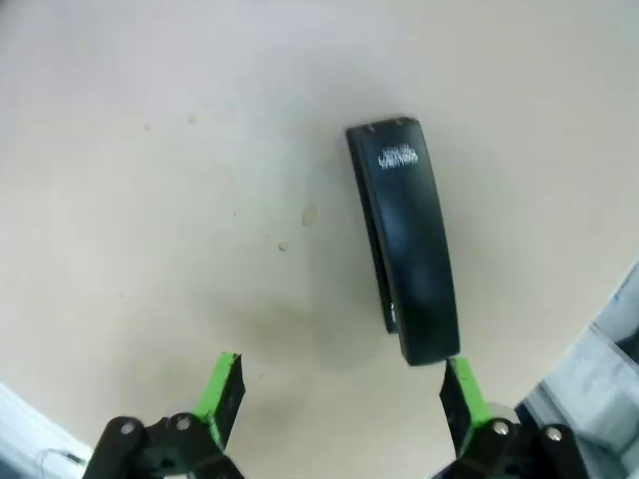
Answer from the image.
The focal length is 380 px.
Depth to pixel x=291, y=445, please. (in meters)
approx. 0.251 m
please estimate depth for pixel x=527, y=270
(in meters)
approx. 0.199 m
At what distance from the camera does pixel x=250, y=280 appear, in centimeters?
approx. 21.0 cm
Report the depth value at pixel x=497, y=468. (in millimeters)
approx. 77 mm
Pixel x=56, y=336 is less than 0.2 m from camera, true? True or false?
false
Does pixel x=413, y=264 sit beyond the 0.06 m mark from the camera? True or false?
true
